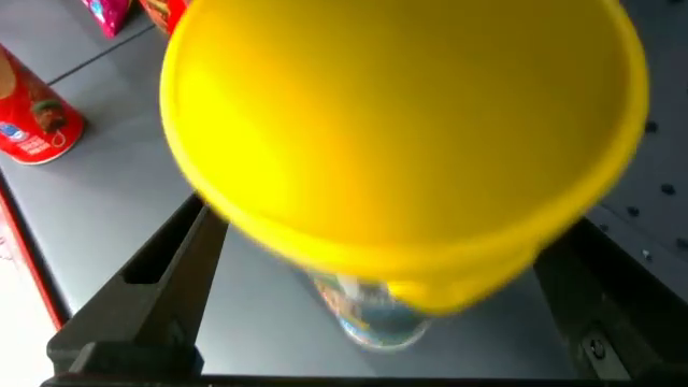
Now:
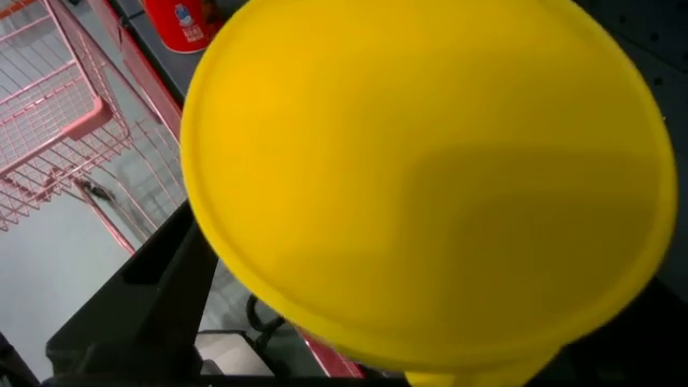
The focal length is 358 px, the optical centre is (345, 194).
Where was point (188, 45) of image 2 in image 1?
[36, 156]
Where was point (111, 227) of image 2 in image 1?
hidden
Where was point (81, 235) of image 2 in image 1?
hidden
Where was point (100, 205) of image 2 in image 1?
hidden
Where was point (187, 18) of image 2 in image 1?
[19, 133]
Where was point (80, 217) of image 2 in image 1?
hidden
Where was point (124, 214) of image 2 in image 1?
hidden
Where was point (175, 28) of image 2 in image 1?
[6, 143]
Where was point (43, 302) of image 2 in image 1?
out of view
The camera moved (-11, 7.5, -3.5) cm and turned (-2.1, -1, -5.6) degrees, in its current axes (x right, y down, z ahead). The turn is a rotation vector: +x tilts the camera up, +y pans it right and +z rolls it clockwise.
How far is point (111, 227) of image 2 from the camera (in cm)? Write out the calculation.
Same point in image 1: hidden, so can't triangulate
Depth by eye ≈ 129.6 cm
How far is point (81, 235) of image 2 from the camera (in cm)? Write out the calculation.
Same point in image 1: hidden, so can't triangulate
Depth by eye ≈ 132.2 cm
